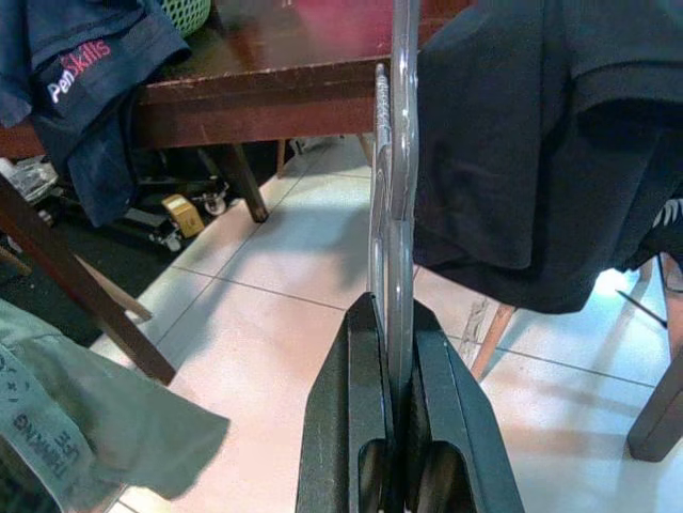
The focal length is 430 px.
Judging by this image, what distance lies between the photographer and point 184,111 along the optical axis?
0.435 metres

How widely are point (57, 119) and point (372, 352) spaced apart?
0.474 metres

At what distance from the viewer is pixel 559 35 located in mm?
275

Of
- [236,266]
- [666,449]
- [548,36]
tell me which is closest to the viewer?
[548,36]

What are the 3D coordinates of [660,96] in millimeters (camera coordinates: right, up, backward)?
(180, 87, -243)

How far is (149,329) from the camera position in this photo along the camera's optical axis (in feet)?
3.754

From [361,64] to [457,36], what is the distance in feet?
0.255

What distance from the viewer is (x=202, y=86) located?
396 mm

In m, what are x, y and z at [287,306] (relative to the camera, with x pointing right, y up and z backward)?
(-0.136, -0.138, -1.086)

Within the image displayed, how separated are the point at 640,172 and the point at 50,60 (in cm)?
49.5

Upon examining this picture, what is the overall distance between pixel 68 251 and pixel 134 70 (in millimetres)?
498

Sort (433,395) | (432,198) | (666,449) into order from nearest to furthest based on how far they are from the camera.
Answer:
(433,395) < (432,198) < (666,449)

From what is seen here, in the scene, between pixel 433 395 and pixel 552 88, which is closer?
pixel 433 395

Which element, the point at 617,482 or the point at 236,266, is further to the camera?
the point at 236,266

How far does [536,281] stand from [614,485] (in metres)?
0.485

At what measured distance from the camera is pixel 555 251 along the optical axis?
14.24 inches

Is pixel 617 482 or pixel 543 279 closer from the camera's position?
pixel 543 279

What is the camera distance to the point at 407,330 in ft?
0.257

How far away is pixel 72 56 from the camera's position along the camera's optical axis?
0.389m

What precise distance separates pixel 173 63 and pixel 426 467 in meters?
0.459

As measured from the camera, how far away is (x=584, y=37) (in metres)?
0.263

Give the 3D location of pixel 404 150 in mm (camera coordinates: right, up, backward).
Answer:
(10, 17, -72)

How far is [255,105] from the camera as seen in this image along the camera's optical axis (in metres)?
0.408
